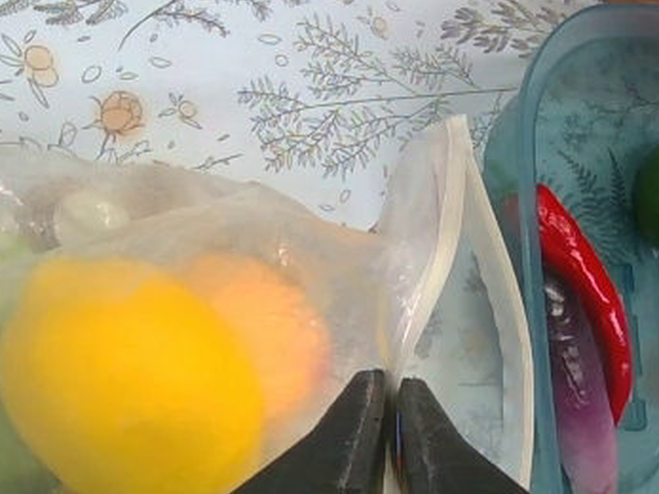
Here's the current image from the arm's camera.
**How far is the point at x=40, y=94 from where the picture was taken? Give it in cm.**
32.9 cm

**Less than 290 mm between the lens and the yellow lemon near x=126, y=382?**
yes

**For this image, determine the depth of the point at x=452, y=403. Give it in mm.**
395 mm

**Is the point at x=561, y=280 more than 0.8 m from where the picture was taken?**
no

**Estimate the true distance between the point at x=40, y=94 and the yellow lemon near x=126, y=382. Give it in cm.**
16.3 cm

